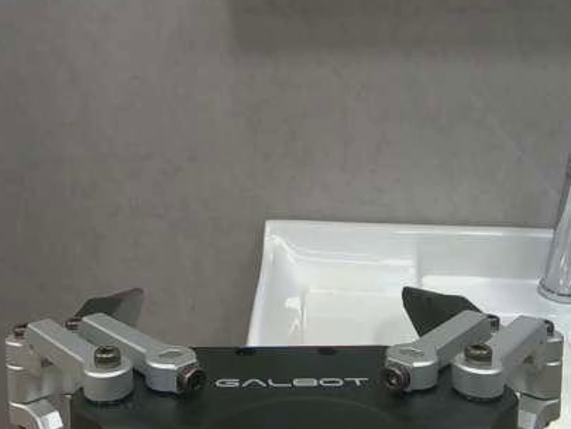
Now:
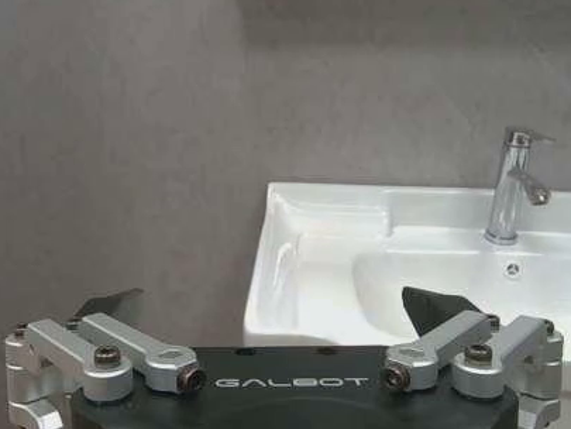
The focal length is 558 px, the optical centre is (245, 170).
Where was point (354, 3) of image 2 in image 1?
out of view
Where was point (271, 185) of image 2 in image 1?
[269, 224]
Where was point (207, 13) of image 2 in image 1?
[188, 9]
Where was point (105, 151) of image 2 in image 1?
[63, 180]
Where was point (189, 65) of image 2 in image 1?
[166, 74]
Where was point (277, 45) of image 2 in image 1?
[275, 50]
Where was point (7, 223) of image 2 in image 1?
out of view
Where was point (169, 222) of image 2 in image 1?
[144, 266]
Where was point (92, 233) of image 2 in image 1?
[50, 278]
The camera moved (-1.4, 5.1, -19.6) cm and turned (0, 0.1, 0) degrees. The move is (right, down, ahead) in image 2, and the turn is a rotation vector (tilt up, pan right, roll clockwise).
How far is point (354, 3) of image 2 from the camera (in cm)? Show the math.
Same point in image 1: out of view, so can't triangulate
Depth by eye ≈ 92.4 cm
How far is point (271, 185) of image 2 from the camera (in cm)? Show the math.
Same point in image 1: (269, 224)
Lens distortion: small
With the camera's turn undone = (269, 224) rotated by (0, -0.1, 0) degrees = (268, 224)
Parallax in y = 224 − 185 = 39 px
Pixels from centre = 224 − 170 = 54 px
Depth = (focal length × move down − pixels from centre × move ahead) / parallax = (558 × 5.1 − 54 × (-19.6)) / 39 = (2845.8 − (-1058.4)) / 39 = 3904.2 / 39 = 100.1 cm
